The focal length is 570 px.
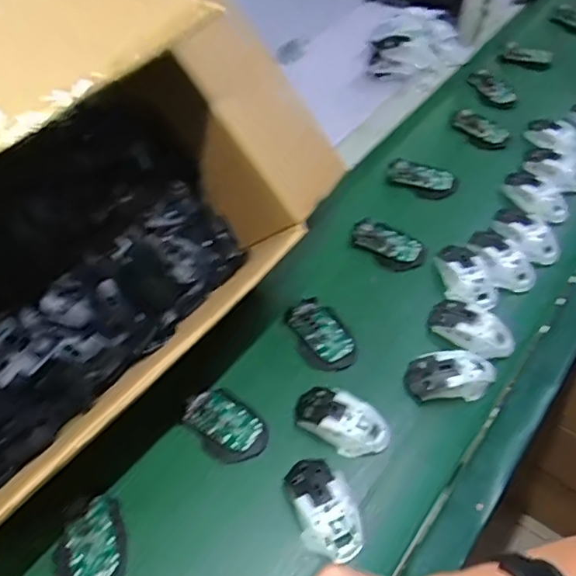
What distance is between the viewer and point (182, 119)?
0.710 meters

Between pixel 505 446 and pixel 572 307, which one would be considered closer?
pixel 505 446

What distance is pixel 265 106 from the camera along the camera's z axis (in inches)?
27.29

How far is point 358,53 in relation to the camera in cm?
123.5

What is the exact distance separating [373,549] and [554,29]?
1.166 meters

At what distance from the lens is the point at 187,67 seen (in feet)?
2.073

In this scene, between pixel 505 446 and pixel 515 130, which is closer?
pixel 505 446

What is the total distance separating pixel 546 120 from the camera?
99.8 cm

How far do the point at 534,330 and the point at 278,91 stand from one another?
468 millimetres

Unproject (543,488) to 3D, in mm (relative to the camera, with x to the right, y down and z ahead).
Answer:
(553, 435, 1178)

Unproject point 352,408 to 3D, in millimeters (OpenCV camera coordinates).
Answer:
(79, 146, 672)

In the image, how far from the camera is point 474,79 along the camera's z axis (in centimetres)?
110.0

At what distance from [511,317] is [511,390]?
112mm

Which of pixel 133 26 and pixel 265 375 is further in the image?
pixel 265 375

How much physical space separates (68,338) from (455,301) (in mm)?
496

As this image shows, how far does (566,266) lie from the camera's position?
83.8 centimetres

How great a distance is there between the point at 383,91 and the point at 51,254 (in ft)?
2.458

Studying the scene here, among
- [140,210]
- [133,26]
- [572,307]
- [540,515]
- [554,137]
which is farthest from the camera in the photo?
[540,515]

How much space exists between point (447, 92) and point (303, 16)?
0.655 metres

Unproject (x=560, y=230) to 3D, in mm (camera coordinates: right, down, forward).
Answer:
(422, -88, 874)

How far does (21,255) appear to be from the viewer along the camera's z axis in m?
0.663

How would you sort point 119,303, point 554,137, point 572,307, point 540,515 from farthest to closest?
point 540,515
point 554,137
point 572,307
point 119,303

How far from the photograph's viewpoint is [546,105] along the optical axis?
3.490ft
